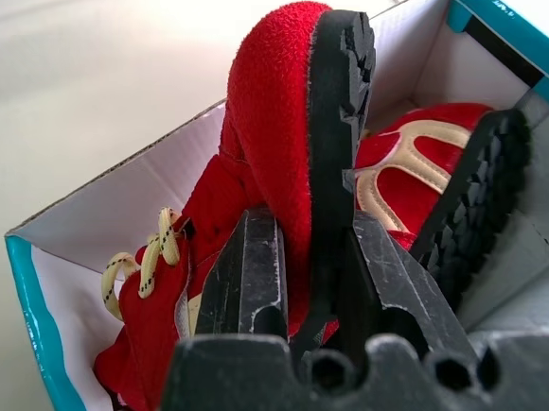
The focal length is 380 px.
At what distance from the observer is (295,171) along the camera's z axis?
0.076 m

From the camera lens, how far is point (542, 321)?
12.9cm

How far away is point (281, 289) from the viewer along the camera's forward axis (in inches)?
2.48

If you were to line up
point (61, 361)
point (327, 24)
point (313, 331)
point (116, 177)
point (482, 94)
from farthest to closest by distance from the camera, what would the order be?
point (482, 94)
point (116, 177)
point (61, 361)
point (313, 331)
point (327, 24)

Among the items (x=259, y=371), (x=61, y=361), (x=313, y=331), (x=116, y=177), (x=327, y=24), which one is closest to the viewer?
(x=259, y=371)

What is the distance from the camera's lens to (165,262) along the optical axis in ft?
0.437

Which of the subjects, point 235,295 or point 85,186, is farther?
point 85,186

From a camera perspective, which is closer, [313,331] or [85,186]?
[313,331]

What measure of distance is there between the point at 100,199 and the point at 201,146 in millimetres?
47

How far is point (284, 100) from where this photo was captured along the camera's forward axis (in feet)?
0.245

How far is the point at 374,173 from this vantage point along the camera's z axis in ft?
0.565

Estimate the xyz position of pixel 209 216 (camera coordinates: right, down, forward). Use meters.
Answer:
(-0.022, 0.004, 0.130)

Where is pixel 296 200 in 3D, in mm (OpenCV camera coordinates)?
(5, -1, 77)

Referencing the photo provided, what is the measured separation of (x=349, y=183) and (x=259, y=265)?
0.026m

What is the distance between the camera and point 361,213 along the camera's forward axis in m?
0.087

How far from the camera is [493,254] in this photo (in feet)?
0.593

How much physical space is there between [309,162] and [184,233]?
2.91 inches

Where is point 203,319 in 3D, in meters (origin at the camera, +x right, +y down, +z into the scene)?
(-0.012, 0.020, 0.065)

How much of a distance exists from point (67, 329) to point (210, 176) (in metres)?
0.076

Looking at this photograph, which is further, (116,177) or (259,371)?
(116,177)

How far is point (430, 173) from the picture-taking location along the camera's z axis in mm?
166

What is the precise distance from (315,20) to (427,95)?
0.175 m

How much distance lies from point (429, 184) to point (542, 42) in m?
0.074
